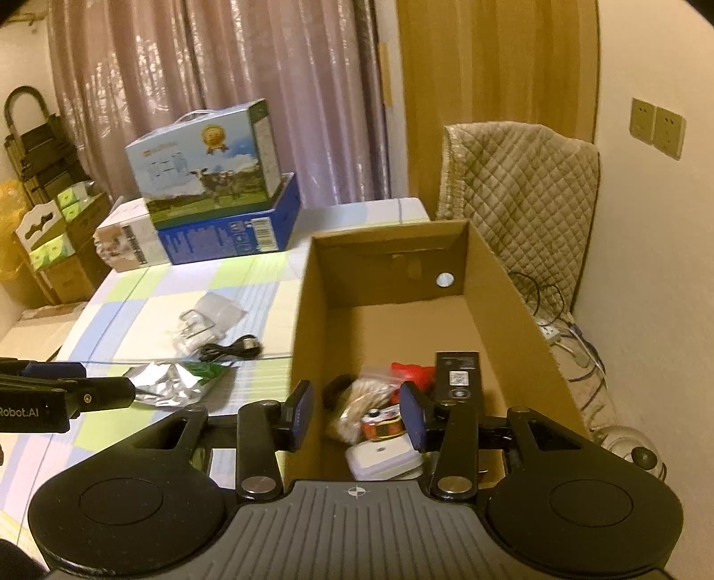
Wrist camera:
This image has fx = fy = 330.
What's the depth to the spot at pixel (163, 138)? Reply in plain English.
About 47.5 centimeters from the camera.
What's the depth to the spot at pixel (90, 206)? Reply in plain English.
About 106.4 centimeters from the camera.
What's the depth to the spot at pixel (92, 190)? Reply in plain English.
About 116.7 centimeters from the camera.
